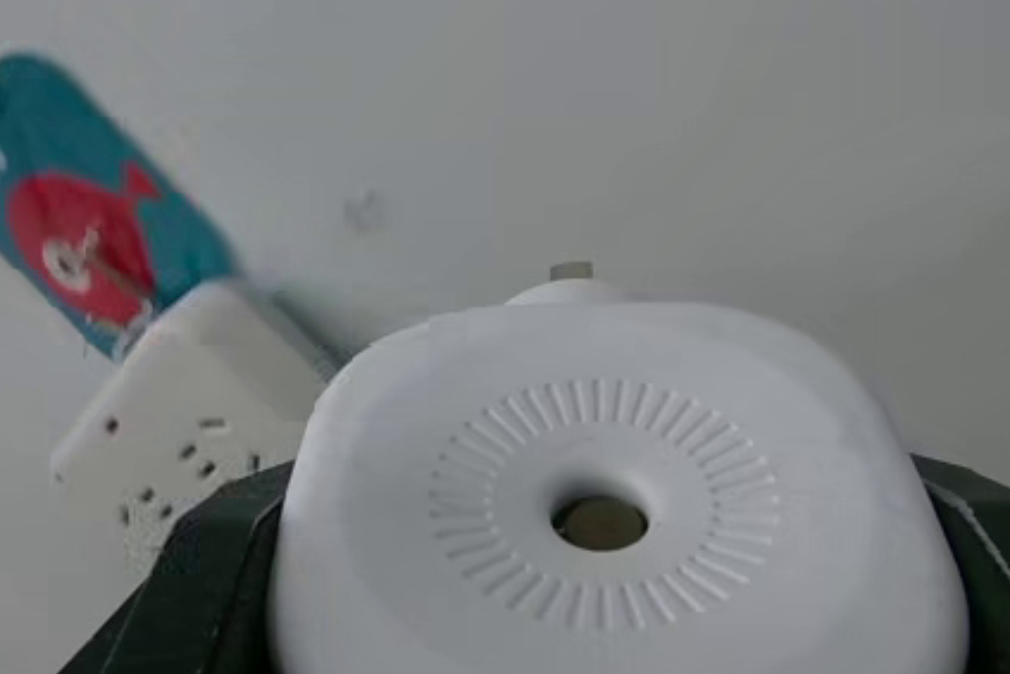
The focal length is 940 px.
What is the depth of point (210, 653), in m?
0.064
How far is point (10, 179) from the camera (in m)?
0.301
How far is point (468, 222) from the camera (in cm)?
25.0
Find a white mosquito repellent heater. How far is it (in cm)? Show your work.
Location: (618, 608)
Edge pixels: (275, 618), (963, 618)
Apparent size = 963 - 275 = 688 px
True size ≈ 5.2 cm
Depth = focal length · true size / apparent size = 940 · 5.2 / 688 = 7.1 cm
